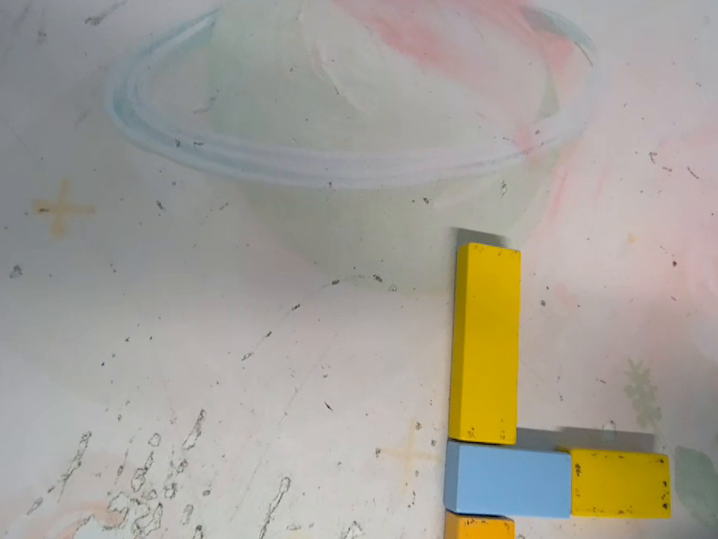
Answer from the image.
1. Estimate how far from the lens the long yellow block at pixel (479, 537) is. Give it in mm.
roughly 241 mm
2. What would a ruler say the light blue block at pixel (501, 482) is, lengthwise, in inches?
roughly 2.4 in
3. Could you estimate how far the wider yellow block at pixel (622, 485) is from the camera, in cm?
roughly 26.6 cm
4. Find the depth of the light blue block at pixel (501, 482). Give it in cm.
roughly 24.7 cm
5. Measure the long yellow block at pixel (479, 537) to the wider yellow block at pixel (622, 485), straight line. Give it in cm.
roughly 8.0 cm
